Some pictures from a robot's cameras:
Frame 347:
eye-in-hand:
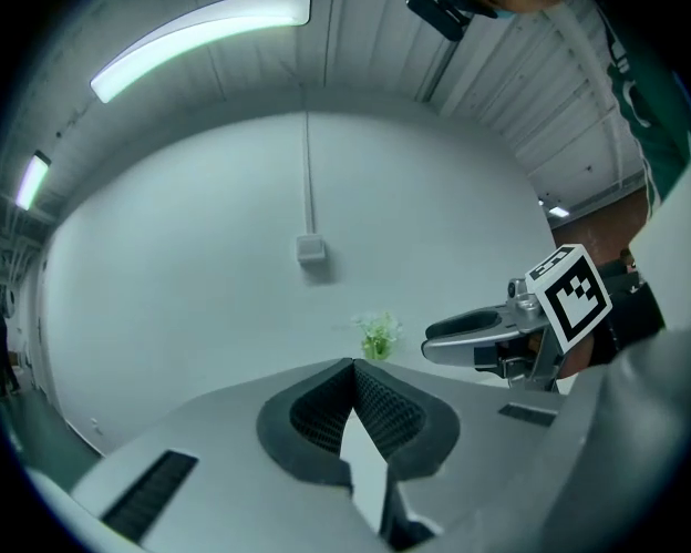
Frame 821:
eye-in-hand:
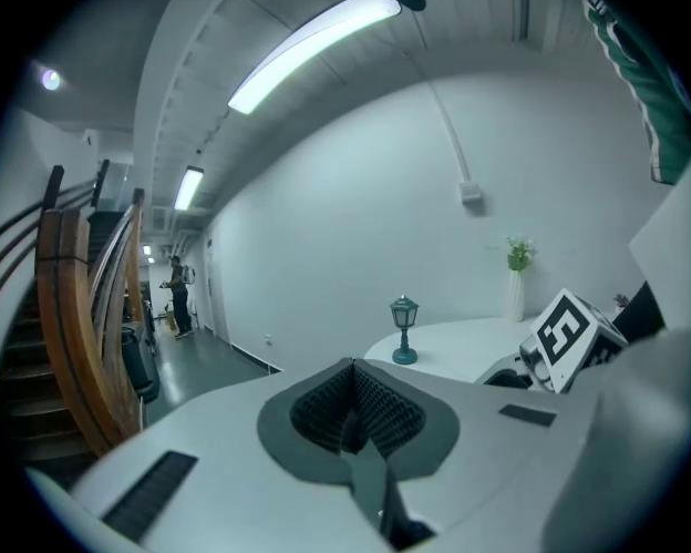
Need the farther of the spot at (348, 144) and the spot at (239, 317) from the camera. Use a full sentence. Comparing how far the spot at (348, 144) and the spot at (239, 317) are from the camera, the farther is the spot at (239, 317).
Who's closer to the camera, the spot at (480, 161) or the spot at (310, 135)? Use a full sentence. Looking at the spot at (480, 161) and the spot at (310, 135), the camera sits closer to the spot at (480, 161).
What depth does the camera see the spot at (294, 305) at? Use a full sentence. The range from the camera to the spot at (294, 305) is 131.9 centimeters.
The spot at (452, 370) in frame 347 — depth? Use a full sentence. Along the camera's viewing axis, the spot at (452, 370) in frame 347 is 54.0 centimeters out.
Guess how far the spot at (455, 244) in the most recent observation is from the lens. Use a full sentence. The distance from the camera to the spot at (455, 244) in the most recent observation is 69.0 centimeters.
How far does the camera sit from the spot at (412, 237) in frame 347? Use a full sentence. The spot at (412, 237) in frame 347 lies at roughly 61.8 centimeters from the camera.
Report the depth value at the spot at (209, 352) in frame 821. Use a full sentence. The spot at (209, 352) in frame 821 sits 204.7 centimeters from the camera.
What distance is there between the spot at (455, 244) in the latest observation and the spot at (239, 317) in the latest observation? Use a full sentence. As the crow flies, the spot at (455, 244) in the latest observation to the spot at (239, 317) in the latest observation is 239.0 centimeters.
